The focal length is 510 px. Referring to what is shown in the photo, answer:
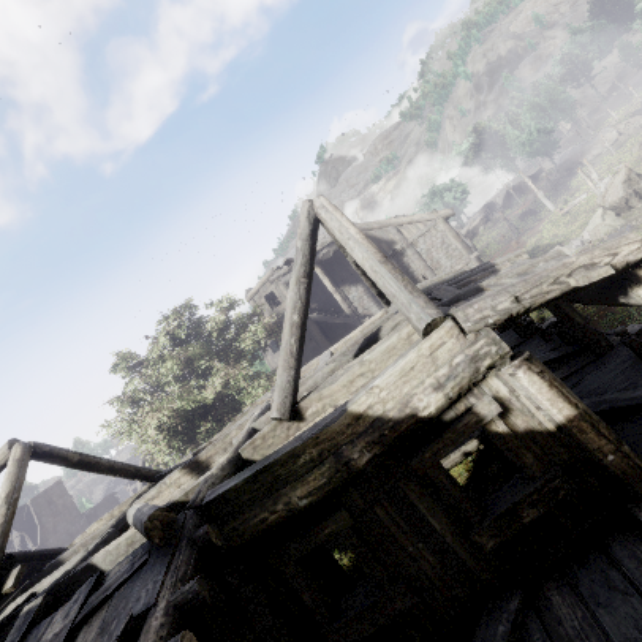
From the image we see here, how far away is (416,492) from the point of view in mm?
7028

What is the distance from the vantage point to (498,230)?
65460mm

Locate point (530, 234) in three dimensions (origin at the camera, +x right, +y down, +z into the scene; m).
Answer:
(18.94, -8.15, 48.15)

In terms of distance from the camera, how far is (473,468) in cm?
1550

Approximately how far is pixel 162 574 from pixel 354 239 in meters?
5.85

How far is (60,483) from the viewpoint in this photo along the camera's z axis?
51.5m

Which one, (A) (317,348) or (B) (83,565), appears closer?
(B) (83,565)

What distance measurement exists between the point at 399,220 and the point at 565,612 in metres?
25.9

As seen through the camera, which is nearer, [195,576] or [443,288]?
[195,576]

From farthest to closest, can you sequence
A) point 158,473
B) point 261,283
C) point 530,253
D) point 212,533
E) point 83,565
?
point 530,253 > point 261,283 > point 158,473 > point 83,565 > point 212,533

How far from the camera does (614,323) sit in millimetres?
15956

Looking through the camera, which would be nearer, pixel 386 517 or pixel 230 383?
pixel 386 517

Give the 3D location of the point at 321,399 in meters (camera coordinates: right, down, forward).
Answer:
(-0.04, 1.40, 9.55)

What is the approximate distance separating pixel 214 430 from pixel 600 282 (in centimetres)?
1986

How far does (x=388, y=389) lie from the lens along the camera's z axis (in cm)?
698

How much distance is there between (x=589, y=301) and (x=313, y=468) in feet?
16.0

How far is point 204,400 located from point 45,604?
14.5 meters

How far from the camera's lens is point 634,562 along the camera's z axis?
6203mm

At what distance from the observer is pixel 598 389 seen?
33.1 ft

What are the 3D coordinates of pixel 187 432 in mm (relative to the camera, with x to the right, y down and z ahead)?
(-6673, 5386, 24960)

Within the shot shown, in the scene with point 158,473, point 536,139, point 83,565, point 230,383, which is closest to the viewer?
point 83,565

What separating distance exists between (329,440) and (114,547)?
19.1ft

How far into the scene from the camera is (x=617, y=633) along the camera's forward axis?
5668 millimetres
